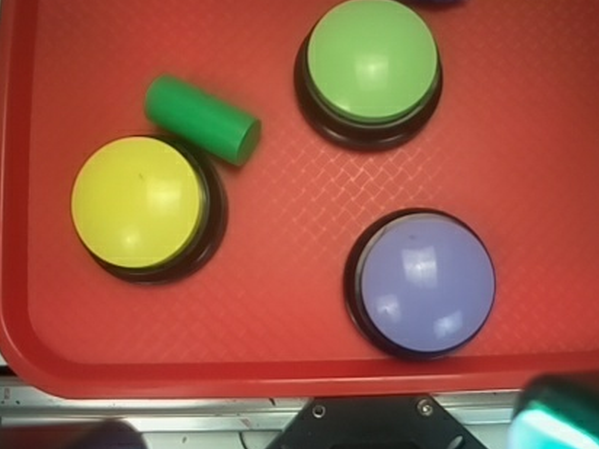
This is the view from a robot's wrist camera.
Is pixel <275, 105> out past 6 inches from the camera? Yes.
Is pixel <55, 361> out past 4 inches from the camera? Yes.
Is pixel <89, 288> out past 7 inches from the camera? Yes.
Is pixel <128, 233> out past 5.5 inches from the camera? Yes.
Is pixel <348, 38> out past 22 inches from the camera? No.
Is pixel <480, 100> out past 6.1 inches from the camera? Yes.
